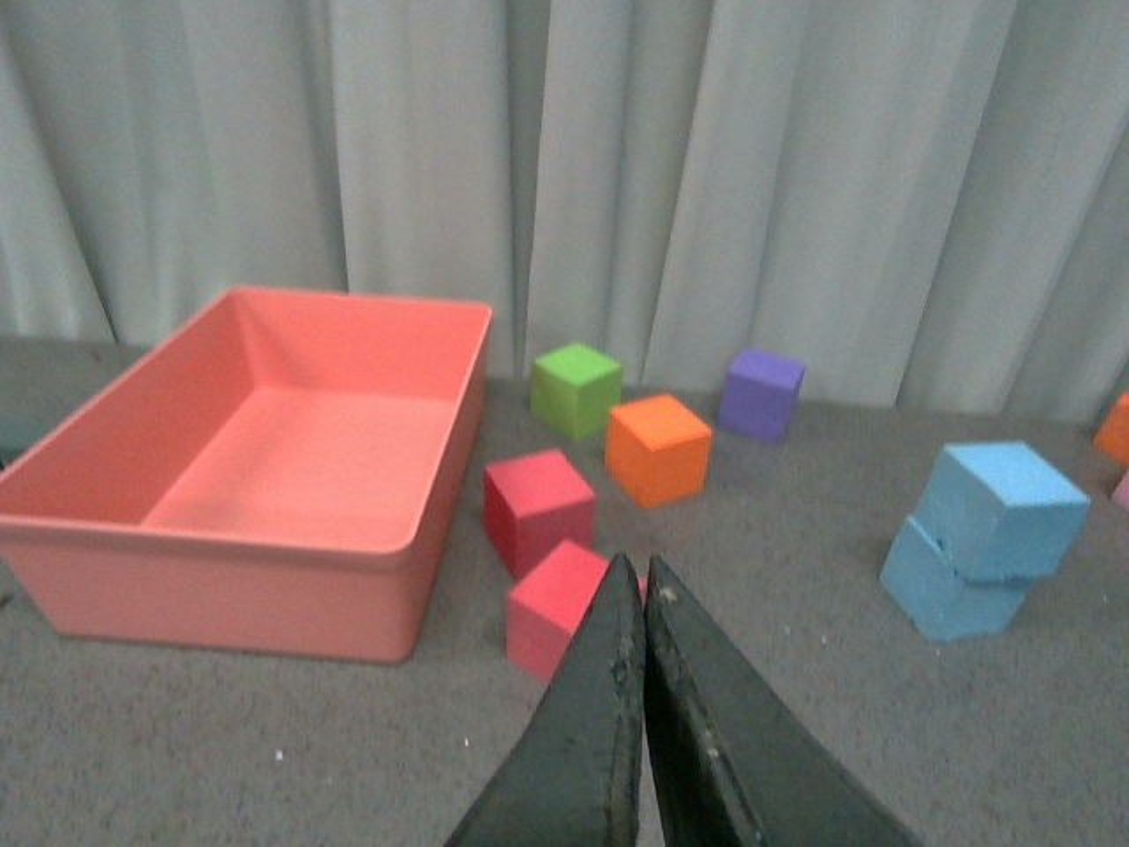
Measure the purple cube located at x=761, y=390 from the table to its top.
6.2 cm.

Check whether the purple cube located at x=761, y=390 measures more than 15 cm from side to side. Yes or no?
No.

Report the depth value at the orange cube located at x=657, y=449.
53.0 cm.

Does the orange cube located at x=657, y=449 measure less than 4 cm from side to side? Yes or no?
No.

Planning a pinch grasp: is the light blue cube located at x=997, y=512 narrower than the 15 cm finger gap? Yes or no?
Yes.

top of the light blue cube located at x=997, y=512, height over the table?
12.3 cm.

